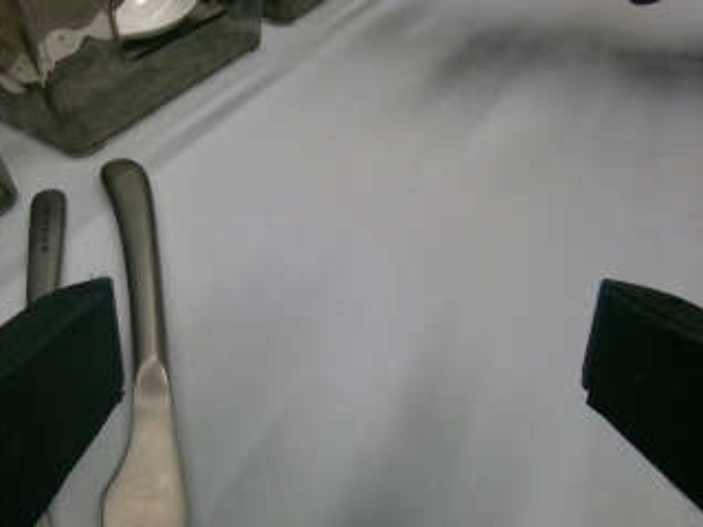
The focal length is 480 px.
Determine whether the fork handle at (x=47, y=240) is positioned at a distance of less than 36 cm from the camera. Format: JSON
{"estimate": true}

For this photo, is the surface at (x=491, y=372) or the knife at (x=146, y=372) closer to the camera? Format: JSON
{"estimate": "knife at (x=146, y=372)"}

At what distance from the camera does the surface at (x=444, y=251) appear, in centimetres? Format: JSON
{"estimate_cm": 20.3}

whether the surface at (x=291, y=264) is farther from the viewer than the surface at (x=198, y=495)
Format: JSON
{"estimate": true}

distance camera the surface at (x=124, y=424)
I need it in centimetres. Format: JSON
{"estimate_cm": 13.6}

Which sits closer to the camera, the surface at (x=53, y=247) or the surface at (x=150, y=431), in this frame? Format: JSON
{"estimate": "surface at (x=150, y=431)"}

